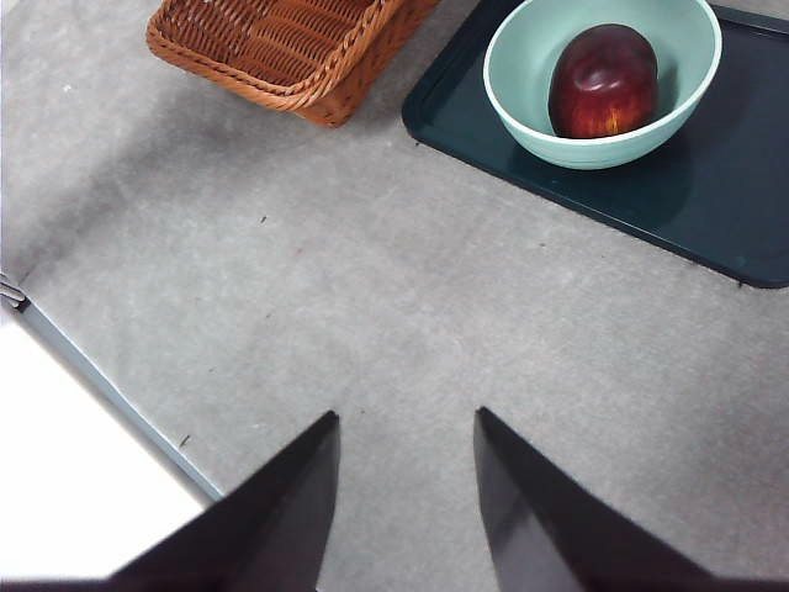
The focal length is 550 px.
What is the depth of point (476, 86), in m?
0.387
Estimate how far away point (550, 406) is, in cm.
29.1
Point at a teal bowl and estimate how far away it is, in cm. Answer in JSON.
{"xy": [524, 68], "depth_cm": 34.5}
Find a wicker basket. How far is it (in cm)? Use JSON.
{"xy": [297, 49], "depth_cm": 44.7}
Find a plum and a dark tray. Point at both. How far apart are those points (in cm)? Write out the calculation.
Plum: pixel (604, 83), depth ≈ 29.1 cm
Dark tray: pixel (695, 204), depth ≈ 30.7 cm
Difference in the image plane ≈ 8.2 cm
Depth difference = 30.7 - 29.1 = 1.6 cm
Total distance = sqrt(difference in the image plane^2 + depth difference^2) = sqrt(8.2^2 + 1.6^2) = 8.4 cm
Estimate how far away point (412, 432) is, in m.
0.306
